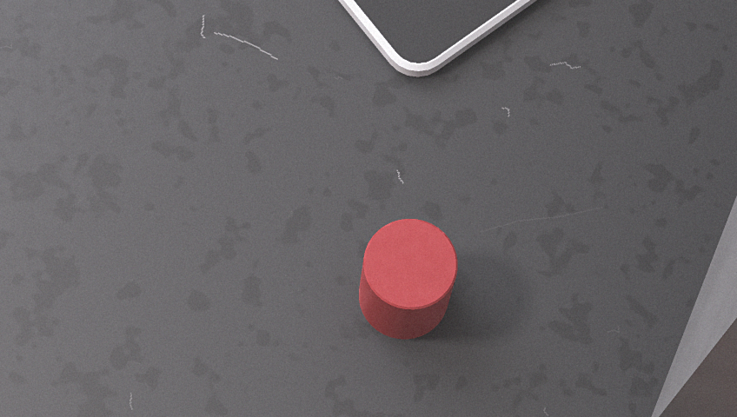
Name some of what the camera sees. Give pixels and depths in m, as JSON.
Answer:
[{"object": "cylinder", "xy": [407, 278], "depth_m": 0.651}]

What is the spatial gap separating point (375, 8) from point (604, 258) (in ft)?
0.35

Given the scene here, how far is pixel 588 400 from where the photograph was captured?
2.230 feet

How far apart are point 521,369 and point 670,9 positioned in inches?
5.13

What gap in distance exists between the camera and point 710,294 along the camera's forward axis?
0.65 metres

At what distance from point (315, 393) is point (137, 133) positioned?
10.0cm

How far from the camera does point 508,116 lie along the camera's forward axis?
70.6cm

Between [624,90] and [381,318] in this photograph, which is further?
[624,90]

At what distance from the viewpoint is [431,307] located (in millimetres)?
653

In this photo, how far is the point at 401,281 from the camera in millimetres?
651

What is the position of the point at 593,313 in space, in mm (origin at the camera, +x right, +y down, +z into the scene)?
(69, 32, 688)

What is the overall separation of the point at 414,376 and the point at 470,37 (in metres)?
0.11

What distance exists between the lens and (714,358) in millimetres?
580

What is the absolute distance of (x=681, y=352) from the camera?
26.17 inches

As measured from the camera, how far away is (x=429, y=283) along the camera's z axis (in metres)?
0.65

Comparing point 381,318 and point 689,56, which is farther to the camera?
point 689,56

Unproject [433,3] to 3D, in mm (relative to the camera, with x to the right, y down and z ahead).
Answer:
(21, -65, 708)

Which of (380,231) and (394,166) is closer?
(380,231)
